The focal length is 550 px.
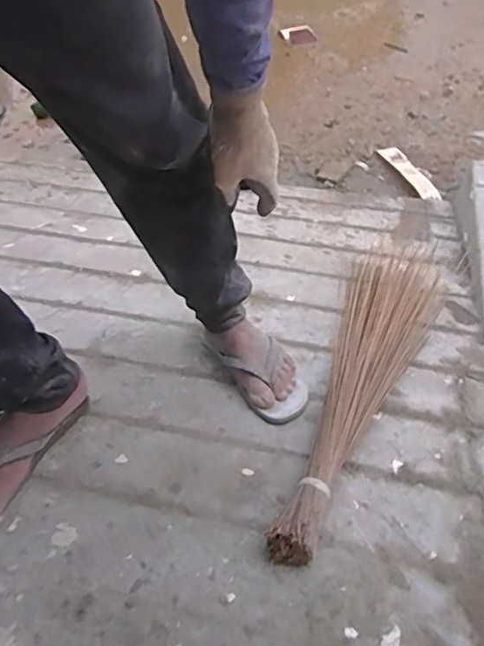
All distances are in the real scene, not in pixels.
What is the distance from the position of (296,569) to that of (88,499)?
264 millimetres

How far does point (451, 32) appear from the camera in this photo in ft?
6.817

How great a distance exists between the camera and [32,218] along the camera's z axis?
1281 mm

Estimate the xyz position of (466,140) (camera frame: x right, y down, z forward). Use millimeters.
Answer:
(679, -550, 1649)

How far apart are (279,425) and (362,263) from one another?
0.497m

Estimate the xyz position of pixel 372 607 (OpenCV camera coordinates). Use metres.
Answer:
(0.137, 0.298, 0.576)

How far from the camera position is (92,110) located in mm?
490

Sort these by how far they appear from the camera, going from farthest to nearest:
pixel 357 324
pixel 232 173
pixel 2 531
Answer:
1. pixel 357 324
2. pixel 2 531
3. pixel 232 173

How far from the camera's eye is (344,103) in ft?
5.904

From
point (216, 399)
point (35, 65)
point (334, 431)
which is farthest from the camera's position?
point (216, 399)

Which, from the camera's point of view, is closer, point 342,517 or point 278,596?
point 278,596

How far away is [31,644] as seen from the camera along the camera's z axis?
1.766 feet

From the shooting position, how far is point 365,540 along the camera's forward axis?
0.643m

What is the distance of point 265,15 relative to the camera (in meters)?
0.438

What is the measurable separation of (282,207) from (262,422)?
736 mm

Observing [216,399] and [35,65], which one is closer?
[35,65]

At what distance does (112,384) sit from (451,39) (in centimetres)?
193.0

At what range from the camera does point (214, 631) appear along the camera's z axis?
55.3 centimetres

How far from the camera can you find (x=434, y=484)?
27.83 inches

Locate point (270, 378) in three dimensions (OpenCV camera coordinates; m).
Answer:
(0.043, 0.083, 0.815)

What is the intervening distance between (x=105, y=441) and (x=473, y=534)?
0.475 m

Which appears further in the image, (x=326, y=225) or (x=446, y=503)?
(x=326, y=225)

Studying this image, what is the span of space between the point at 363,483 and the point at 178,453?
0.244m
